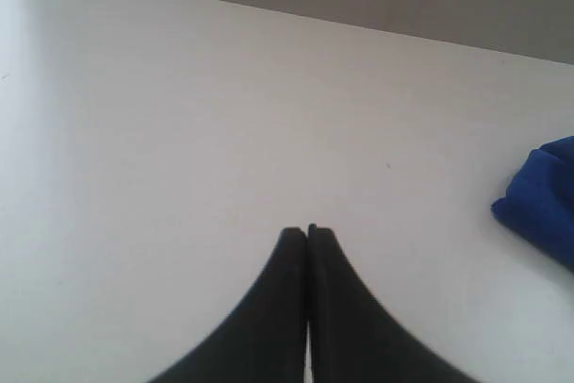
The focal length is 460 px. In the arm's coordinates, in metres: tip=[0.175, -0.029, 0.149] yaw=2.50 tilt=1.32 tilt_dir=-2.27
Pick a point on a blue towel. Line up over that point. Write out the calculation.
Blue towel: at (551, 205)
Spot straight below the gripper: below the picture
Offset right in the picture: about 0.250 m
Offset up in the picture: about 0.214 m
Picture right, in the arm's axes = (cos(yaw), sin(yaw)) = (cos(2.50), sin(2.50)) = (-0.801, 0.598)
Picture up, in the arm's axes = (-sin(yaw), cos(yaw)) = (-0.598, -0.801)
Move = offset right * picture right + offset up * picture up = 0.250 * (-0.801, 0.598) + 0.214 * (-0.598, -0.801) = (-0.328, -0.022) m
Goal = tip + move = (0.175, -0.029) + (-0.328, -0.022) = (-0.153, -0.051) m
Distance to move = sqrt((-0.328)^2 + (-0.022)^2) = 0.329 m
Lined up to begin with (within 0.02 m)? 0.329 >= 0.02, so no
